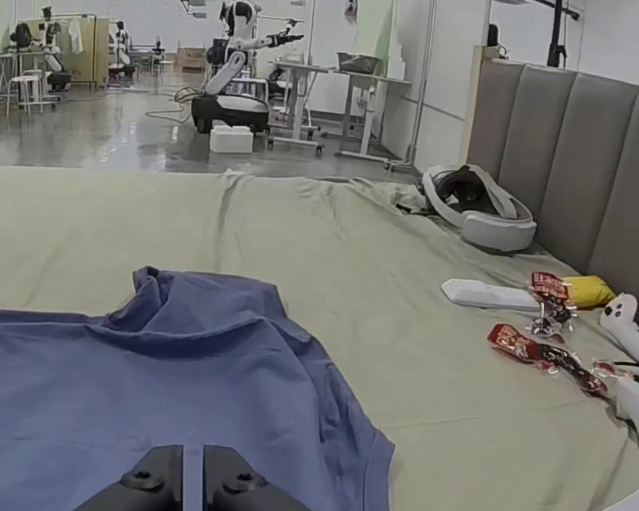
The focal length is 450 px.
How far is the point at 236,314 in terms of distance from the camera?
1.443ft

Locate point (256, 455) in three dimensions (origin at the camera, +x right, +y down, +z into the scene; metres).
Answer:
(-0.041, 0.149, 0.315)

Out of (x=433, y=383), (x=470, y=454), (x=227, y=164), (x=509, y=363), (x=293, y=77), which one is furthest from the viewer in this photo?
(x=293, y=77)

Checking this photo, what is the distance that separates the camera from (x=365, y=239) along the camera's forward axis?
764 mm

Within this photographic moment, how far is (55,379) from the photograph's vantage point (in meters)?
0.328

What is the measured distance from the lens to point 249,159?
342.2cm

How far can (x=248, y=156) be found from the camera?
3.474m

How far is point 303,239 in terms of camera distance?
0.717 meters

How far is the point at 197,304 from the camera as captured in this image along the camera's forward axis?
1.407 feet

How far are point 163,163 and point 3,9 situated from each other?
5.363 m

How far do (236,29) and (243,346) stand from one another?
157.64 inches

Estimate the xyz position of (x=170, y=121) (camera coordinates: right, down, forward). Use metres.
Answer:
(-1.534, -1.448, 4.517)

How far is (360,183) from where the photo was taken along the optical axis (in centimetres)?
110.4

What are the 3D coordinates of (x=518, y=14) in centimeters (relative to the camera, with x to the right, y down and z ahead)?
(407.4, -446.7, 762.3)

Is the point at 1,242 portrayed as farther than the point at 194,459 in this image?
Yes

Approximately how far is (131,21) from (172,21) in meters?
0.660

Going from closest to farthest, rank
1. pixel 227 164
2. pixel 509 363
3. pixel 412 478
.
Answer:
pixel 412 478
pixel 509 363
pixel 227 164

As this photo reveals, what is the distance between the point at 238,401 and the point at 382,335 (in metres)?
0.200

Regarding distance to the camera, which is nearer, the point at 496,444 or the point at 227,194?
the point at 496,444

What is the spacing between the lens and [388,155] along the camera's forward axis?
4102 mm

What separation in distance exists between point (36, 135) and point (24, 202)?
371.7 cm

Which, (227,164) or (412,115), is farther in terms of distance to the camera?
(412,115)

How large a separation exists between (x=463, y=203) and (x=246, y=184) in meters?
0.466
